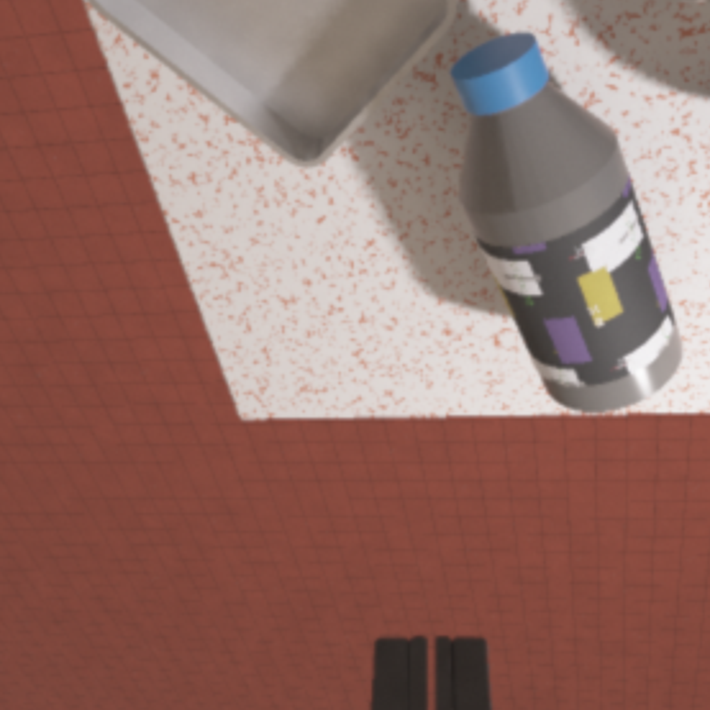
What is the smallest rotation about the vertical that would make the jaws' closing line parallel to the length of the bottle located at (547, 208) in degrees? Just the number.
67
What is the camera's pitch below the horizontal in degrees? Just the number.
47
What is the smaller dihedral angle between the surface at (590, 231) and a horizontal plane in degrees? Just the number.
29
